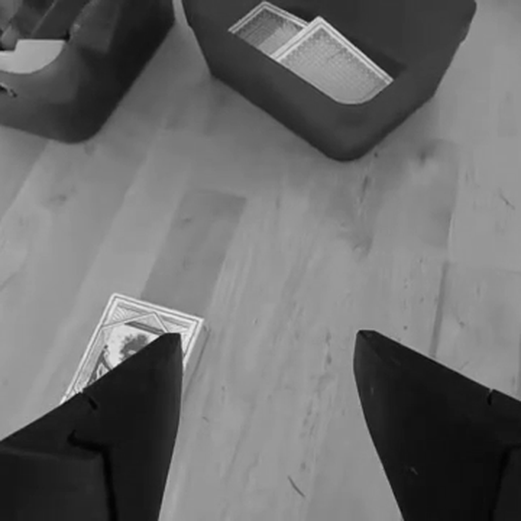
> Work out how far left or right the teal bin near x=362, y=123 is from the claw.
Roughly 8.0cm to the right.
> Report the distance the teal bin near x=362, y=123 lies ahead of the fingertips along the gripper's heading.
It's 21.8cm.
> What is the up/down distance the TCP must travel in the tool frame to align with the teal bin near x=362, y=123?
It's 3.8cm up.
